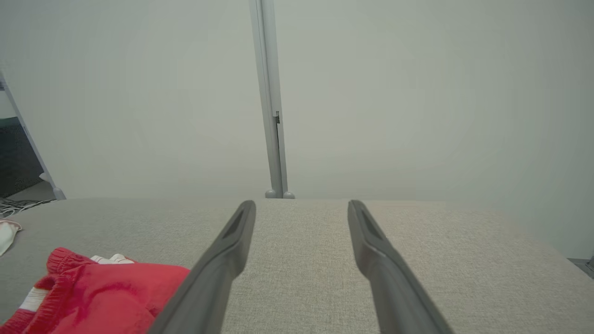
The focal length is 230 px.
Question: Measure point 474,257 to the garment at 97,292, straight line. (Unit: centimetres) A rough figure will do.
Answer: 42cm

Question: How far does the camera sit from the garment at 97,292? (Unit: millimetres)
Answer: 205mm

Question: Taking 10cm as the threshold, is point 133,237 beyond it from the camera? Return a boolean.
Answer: true

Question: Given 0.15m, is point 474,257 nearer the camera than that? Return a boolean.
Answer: false

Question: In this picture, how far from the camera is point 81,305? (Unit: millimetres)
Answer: 202mm

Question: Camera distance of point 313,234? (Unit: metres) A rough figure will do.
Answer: 0.34m

